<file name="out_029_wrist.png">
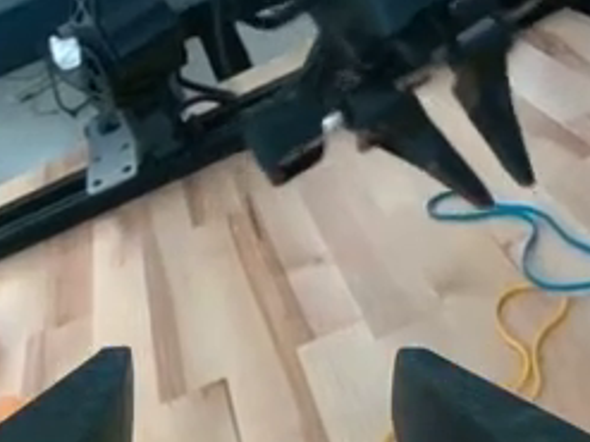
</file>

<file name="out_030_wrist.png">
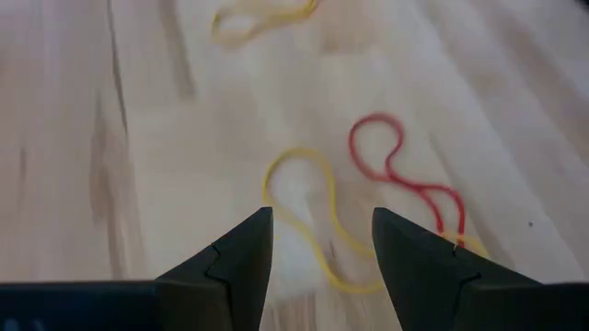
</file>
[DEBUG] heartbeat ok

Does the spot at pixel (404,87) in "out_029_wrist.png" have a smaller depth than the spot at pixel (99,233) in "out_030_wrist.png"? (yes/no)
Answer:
No
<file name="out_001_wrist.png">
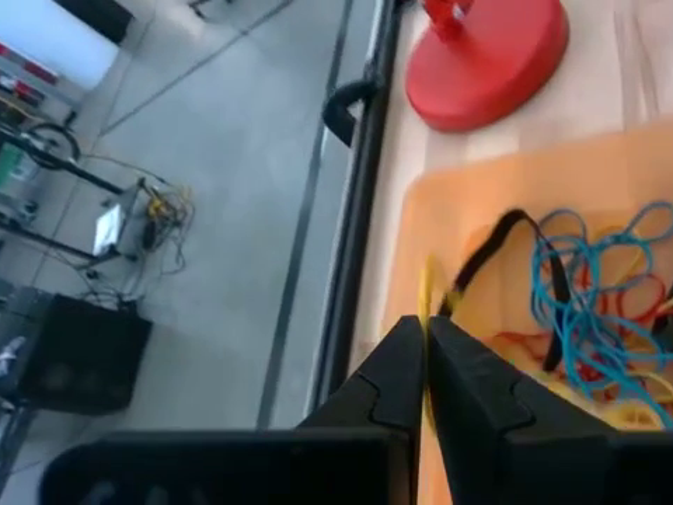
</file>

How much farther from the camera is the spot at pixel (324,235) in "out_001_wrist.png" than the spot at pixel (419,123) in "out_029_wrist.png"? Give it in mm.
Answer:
1474
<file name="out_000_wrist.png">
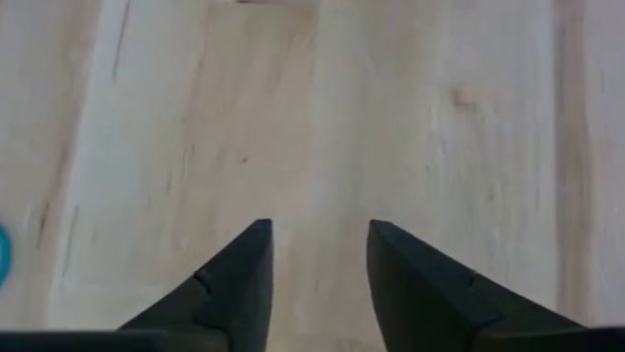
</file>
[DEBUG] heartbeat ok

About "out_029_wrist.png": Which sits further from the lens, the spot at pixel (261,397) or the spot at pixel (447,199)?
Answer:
spot at pixel (447,199)
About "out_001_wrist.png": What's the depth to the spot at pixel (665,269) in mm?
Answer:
231
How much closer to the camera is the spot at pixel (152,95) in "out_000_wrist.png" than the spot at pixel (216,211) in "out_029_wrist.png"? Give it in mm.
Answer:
451
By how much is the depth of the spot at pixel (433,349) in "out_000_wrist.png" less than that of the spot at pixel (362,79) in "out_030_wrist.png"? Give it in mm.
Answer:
130
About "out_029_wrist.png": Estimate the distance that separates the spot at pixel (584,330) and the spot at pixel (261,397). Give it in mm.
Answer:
168
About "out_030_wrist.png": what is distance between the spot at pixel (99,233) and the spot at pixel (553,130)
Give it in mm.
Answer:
285
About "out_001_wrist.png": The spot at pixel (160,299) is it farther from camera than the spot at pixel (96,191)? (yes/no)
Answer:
No
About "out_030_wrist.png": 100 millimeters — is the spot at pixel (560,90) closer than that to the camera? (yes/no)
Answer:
No
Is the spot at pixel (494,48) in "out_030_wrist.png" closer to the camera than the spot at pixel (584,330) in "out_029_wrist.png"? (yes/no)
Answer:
Yes
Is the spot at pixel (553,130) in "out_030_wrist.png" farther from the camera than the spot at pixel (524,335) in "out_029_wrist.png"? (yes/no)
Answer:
No
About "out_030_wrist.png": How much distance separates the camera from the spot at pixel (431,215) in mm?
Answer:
170
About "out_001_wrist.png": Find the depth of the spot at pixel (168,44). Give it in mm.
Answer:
4511
